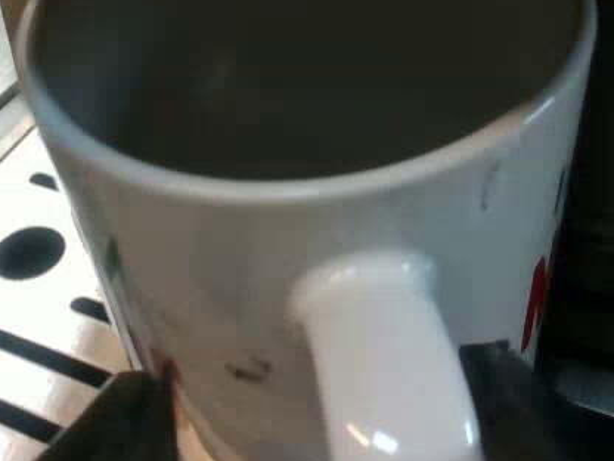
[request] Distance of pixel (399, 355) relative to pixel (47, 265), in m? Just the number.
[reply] 0.160
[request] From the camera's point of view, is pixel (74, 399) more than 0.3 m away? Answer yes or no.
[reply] No
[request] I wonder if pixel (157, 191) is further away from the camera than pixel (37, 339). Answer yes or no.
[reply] No
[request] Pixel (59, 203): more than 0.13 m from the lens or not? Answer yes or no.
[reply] Yes
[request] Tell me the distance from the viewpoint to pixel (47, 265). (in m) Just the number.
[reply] 0.234
